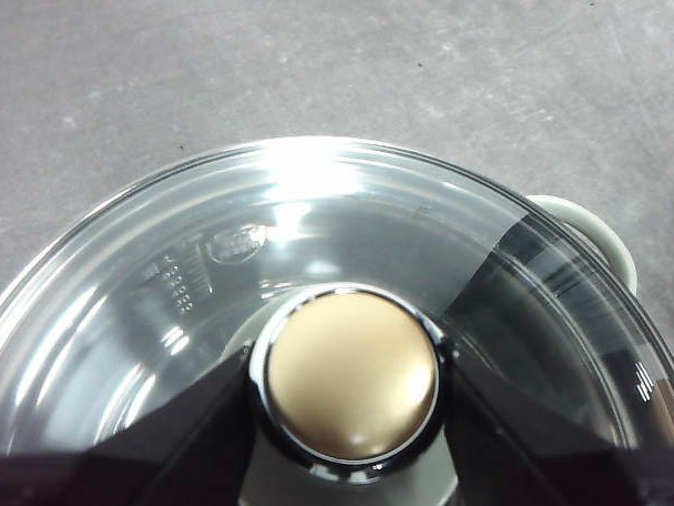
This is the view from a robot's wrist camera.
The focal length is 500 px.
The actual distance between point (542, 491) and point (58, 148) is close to 39.5 cm.
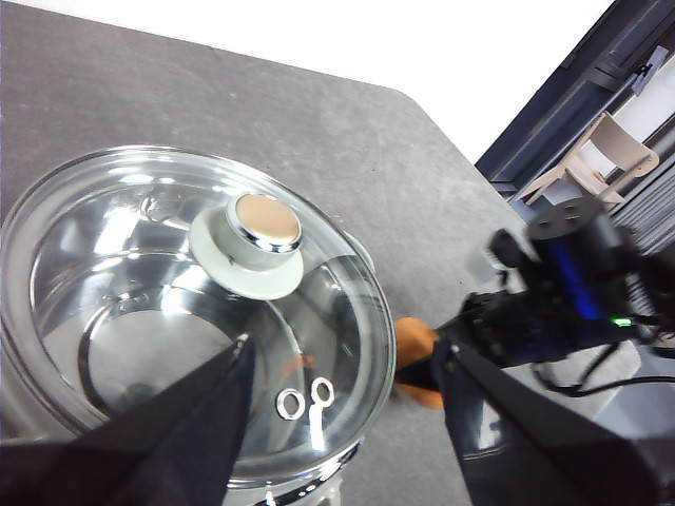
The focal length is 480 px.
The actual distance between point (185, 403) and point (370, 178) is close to 68.9 cm.
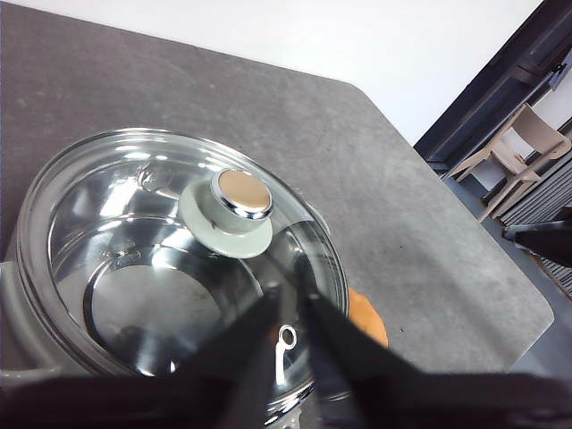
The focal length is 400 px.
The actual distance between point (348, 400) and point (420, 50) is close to 122.6 cm.
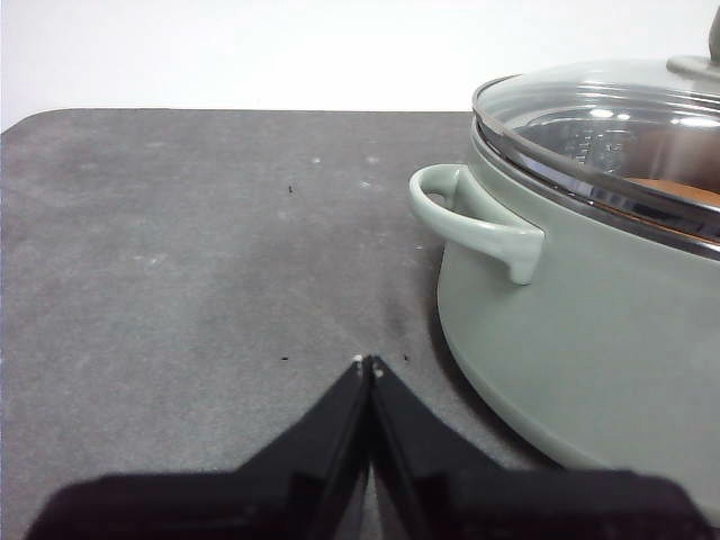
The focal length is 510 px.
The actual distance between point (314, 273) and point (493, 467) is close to 31.0 cm.
